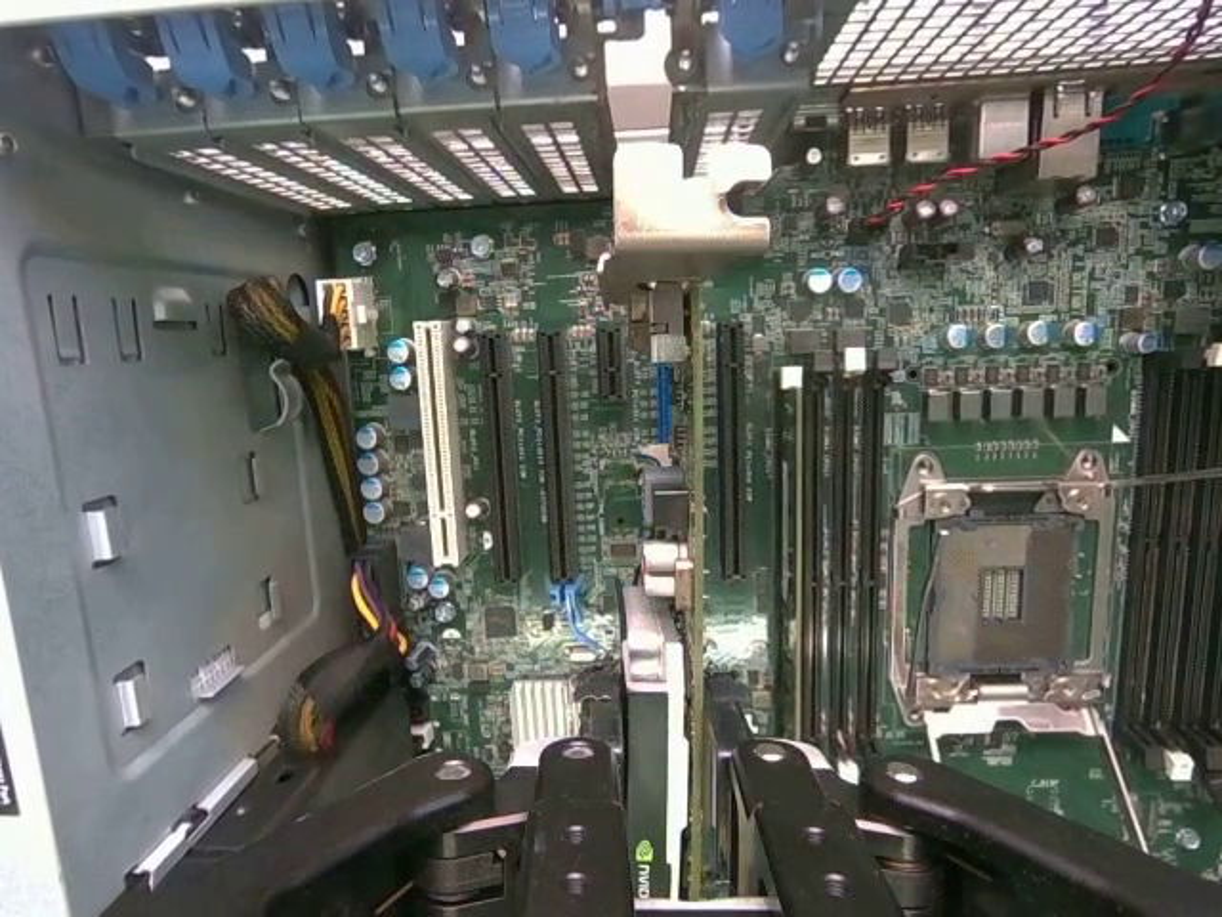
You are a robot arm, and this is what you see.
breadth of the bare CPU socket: 5.0 cm
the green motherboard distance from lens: 24.9 cm
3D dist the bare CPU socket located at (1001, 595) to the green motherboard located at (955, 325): 9.8 cm
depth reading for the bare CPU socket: 26.7 cm
